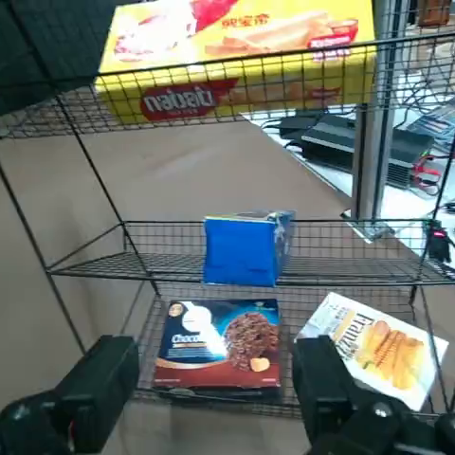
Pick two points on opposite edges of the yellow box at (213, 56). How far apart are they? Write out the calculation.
True span ~ 19.5 cm
Endpoints: (100, 64), (373, 47)
Span in pixels = sqrt((373 - 100)**2 + (64 - 47)**2) = 274 px
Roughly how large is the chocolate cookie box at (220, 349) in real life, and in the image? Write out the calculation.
True span ~ 15.1 cm
Endpoints: (159, 349), (277, 349)
Span in pixels = 277 - 159 = 118 px
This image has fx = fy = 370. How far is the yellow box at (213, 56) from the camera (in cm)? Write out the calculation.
Distance from the camera = focal length * true span / span in pixels = 370 * 19.5 / 274 = 26.3 cm
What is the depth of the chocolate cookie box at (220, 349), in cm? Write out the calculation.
Distance from the camera = focal length * true span / span in pixels = 370 * 15.1 / 118 = 47.3 cm
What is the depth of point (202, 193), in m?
0.805
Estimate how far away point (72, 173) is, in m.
0.955
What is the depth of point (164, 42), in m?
0.272
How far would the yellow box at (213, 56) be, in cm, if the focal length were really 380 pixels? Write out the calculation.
Distance from the camera = focal length * true span / span in pixels = 380 * 19.5 / 274 = 27.0 cm
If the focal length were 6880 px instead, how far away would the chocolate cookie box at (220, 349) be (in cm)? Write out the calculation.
Distance from the camera = focal length * true span / span in pixels = 6880 * 15.1 / 118 = 880.4 cm
